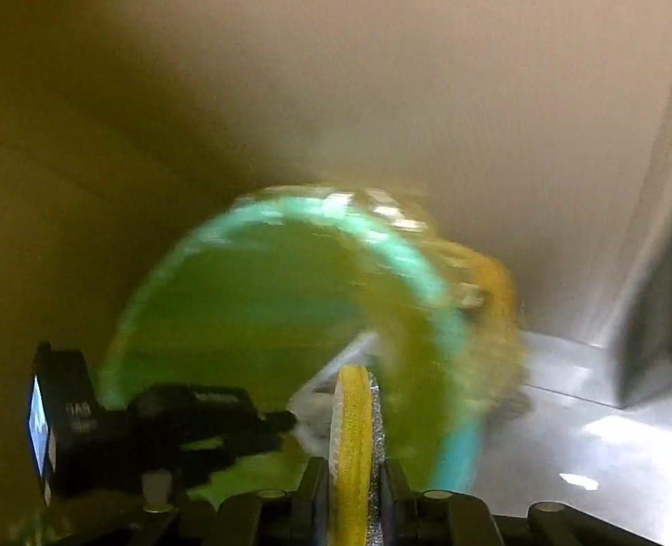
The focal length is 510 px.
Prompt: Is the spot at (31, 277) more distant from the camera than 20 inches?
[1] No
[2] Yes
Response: 1

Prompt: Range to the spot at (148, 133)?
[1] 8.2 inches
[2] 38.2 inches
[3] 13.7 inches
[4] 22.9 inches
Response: 3

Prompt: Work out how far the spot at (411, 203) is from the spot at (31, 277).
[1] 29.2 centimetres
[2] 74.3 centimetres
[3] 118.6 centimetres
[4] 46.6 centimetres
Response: 1

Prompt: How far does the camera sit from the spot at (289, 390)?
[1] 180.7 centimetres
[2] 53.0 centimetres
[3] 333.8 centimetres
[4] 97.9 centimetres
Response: 2

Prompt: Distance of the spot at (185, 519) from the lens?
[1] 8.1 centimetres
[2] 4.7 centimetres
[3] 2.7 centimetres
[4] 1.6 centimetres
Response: 1

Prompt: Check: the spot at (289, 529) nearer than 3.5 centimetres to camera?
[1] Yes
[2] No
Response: 2

